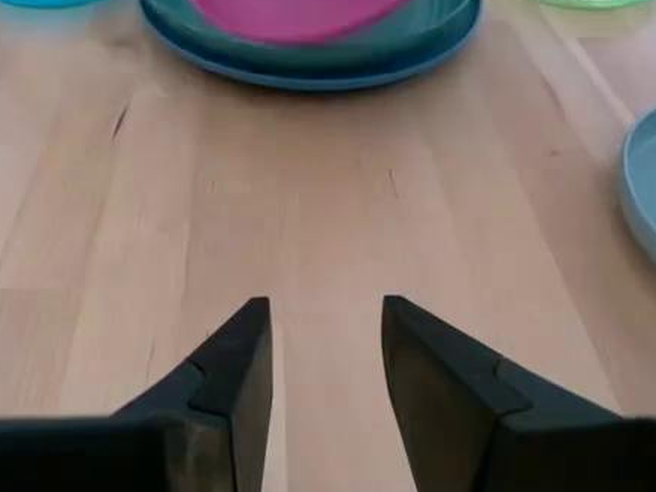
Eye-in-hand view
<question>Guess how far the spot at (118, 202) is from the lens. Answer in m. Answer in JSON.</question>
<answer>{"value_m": 0.256}</answer>
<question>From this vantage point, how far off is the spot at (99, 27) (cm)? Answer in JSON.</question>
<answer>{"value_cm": 36.1}</answer>
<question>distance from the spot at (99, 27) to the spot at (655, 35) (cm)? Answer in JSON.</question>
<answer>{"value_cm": 43.3}</answer>
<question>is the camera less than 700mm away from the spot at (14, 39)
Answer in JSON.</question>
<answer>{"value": true}</answer>
